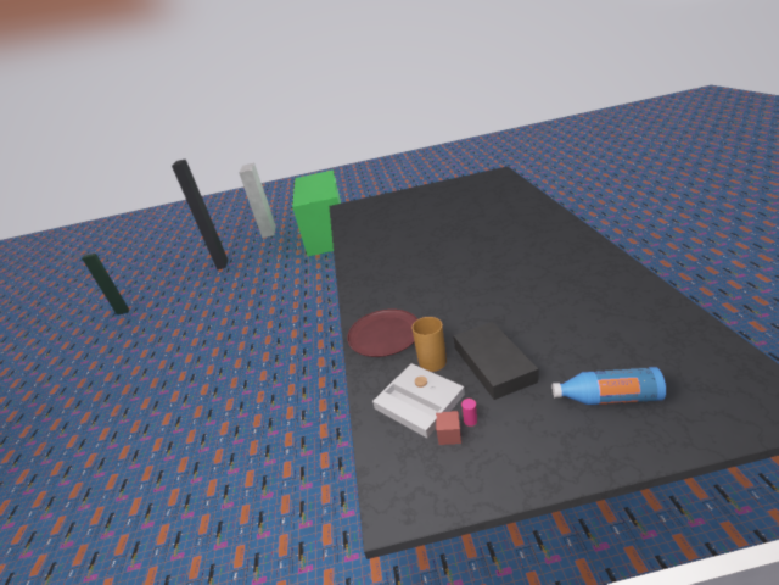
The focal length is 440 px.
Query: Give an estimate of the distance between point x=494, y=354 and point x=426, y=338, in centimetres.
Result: 17.0
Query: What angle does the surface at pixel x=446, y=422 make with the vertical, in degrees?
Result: 90
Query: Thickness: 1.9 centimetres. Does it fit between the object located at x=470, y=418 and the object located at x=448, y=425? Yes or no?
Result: no
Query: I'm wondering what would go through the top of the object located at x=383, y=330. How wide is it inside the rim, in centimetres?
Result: 20.9
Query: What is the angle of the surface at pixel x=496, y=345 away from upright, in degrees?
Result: 90
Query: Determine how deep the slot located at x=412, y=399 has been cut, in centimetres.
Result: 2.2
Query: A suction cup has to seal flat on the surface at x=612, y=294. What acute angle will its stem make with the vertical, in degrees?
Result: 0
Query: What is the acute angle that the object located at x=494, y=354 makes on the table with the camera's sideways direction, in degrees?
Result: 71
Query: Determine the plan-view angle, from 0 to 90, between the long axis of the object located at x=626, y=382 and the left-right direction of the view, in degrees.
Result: 4
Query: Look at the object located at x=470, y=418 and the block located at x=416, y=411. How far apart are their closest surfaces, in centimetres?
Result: 3.8
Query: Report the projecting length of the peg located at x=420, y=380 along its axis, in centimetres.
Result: 0.8
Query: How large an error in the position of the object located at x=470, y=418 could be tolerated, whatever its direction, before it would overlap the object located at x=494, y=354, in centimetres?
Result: 6.5
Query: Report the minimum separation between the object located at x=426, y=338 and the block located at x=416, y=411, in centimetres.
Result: 1.7
